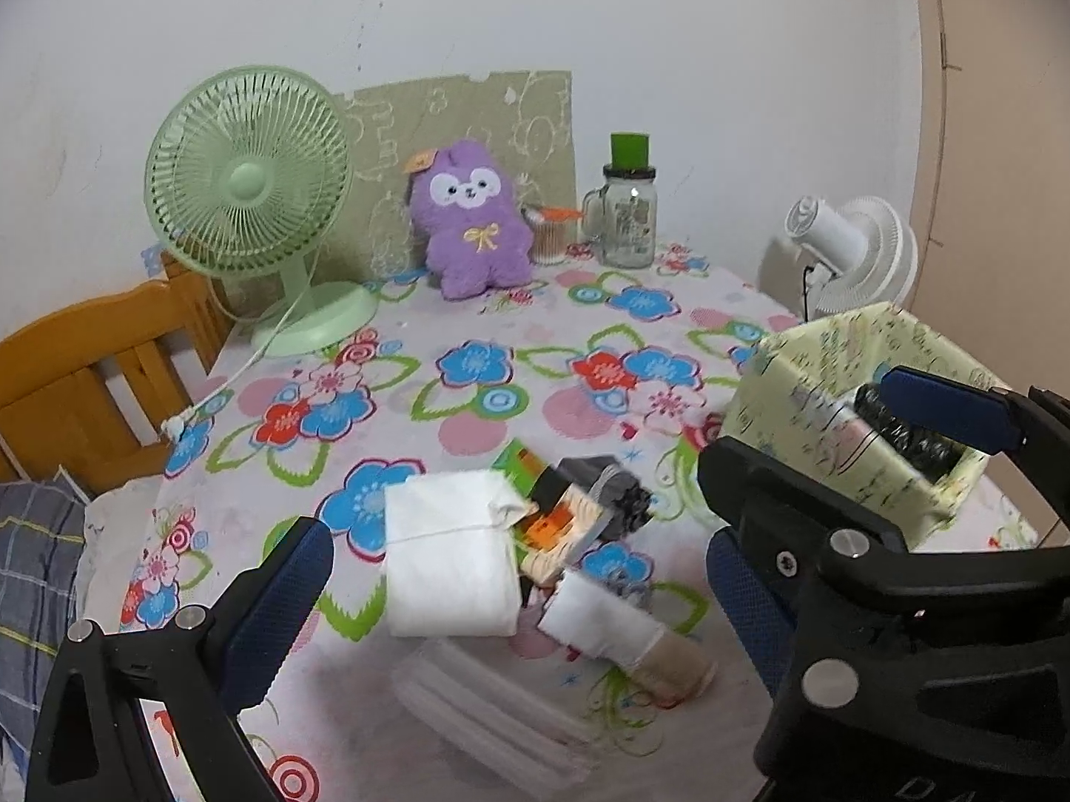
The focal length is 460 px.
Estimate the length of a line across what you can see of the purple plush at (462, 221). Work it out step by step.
Actual size ≈ 12.0 cm
Endpoints: (425, 233), (516, 204)
Size in pixels = √((516 - 425)² + (233 - 204)²) = 96 px
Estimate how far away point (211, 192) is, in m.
0.314
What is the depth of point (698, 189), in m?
0.710
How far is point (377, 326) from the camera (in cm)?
51.5
